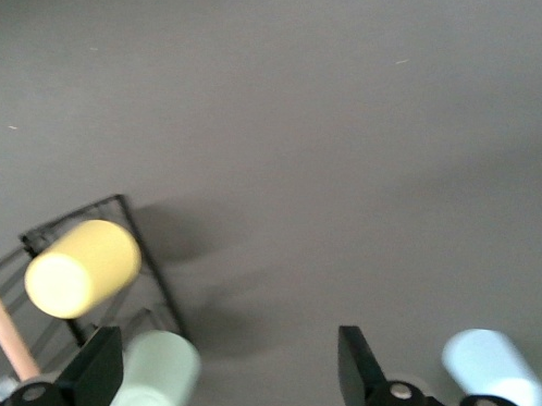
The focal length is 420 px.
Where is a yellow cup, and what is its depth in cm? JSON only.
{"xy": [84, 267], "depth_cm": 34.9}
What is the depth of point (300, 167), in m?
0.47
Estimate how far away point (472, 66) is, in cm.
44.3
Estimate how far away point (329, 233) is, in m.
0.49
